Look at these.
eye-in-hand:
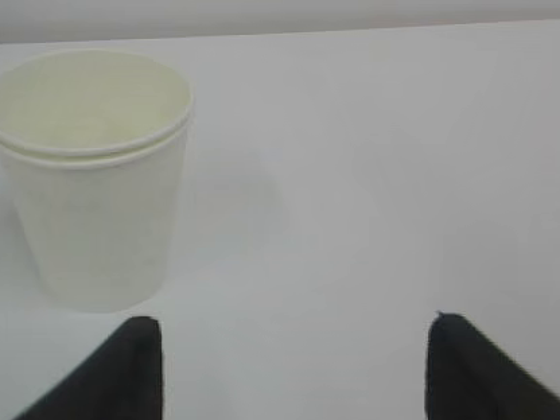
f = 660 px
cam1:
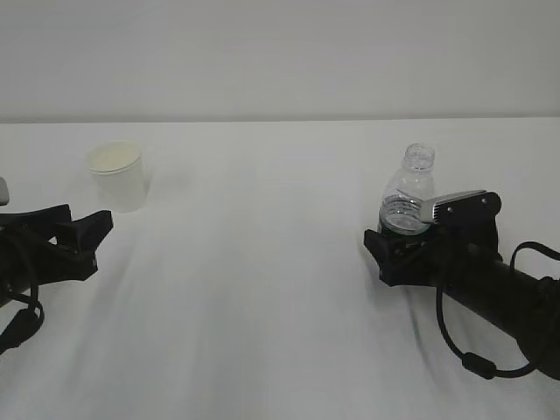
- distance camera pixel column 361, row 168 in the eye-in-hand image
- 0.354 meters.
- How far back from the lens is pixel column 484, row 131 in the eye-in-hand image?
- 0.393 meters.
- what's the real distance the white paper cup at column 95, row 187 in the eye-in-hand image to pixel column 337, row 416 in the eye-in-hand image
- 0.115 meters.
